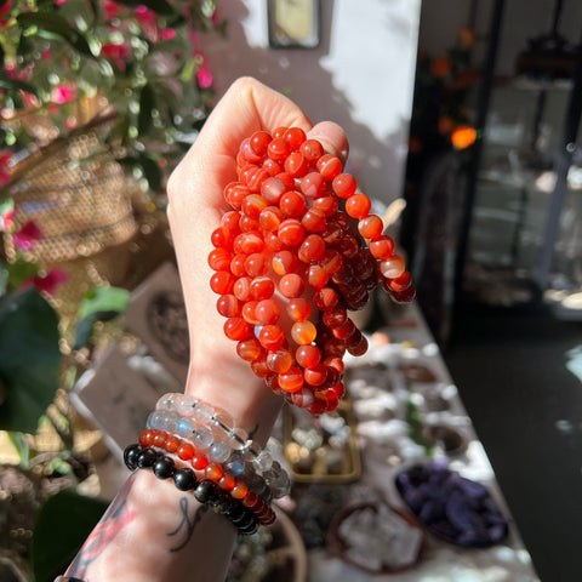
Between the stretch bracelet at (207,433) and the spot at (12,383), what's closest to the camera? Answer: The stretch bracelet at (207,433).
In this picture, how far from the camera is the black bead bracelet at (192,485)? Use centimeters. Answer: About 33.2 cm.
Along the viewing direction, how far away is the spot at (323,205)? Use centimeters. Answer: About 32.5 cm.
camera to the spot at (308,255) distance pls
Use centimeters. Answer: About 32.0 cm.
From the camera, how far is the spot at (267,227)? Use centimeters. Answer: About 32.7 cm.
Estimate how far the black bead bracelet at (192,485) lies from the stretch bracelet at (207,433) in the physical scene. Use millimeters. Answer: About 22 mm.
